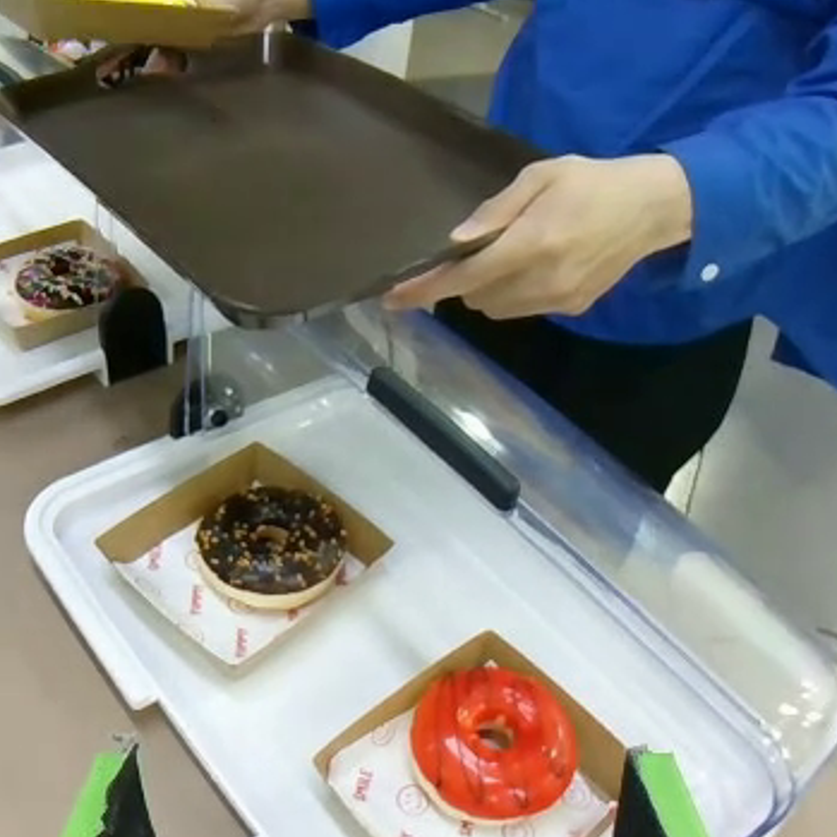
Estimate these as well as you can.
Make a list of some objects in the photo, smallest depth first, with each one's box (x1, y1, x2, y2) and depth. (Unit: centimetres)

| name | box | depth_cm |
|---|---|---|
| red frosted donut | [410, 667, 578, 823] | 45.7 |
| chocolate frosted donut | [197, 484, 345, 609] | 53.9 |
| chocolate frosted donut | [14, 242, 118, 312] | 69.8 |

